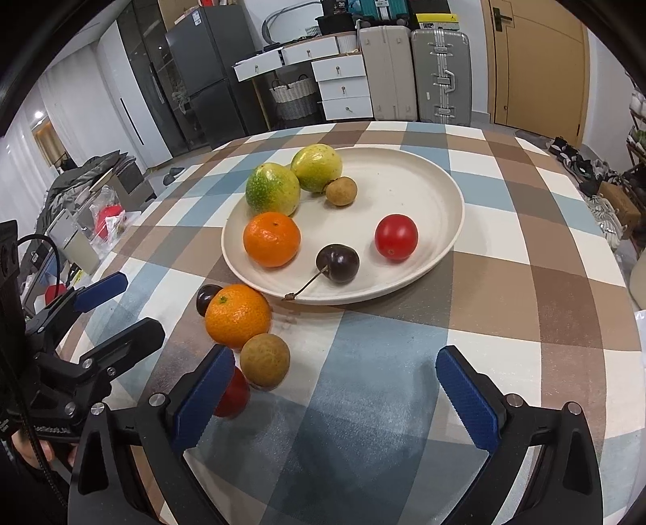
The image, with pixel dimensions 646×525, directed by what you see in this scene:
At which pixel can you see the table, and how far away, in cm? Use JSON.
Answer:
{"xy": [525, 283], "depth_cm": 13.8}

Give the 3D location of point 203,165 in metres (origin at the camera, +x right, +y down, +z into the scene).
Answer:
(-0.271, -0.235, 0.416)

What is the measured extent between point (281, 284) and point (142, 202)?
6.093 feet

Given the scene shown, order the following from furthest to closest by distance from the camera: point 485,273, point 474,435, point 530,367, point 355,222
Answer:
1. point 355,222
2. point 485,273
3. point 530,367
4. point 474,435

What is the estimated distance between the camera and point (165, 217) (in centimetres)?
30.9

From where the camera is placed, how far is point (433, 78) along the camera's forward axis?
3.230 feet

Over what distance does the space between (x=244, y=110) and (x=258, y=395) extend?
83.80 inches

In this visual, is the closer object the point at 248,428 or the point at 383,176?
the point at 248,428

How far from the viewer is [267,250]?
164mm

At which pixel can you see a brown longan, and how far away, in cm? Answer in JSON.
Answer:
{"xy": [340, 191], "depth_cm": 20.1}

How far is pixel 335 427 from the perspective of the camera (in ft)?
0.369

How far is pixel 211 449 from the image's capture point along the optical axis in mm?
110

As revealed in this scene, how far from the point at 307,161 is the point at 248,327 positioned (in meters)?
0.152

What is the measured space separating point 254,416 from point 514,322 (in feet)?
0.547

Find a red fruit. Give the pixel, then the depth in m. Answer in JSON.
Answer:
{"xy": [234, 393], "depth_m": 0.113}

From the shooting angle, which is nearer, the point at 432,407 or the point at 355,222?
the point at 432,407

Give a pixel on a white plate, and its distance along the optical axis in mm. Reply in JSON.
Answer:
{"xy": [424, 182], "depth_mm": 208}

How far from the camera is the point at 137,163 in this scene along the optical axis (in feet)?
7.424

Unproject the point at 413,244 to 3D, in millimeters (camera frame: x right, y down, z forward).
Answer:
(50, -22, 152)

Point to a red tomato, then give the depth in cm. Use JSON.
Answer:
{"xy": [396, 236], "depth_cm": 15.0}

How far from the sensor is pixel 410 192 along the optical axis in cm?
21.2

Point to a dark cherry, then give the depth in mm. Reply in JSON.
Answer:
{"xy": [338, 263], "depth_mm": 149}

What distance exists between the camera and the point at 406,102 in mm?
1204
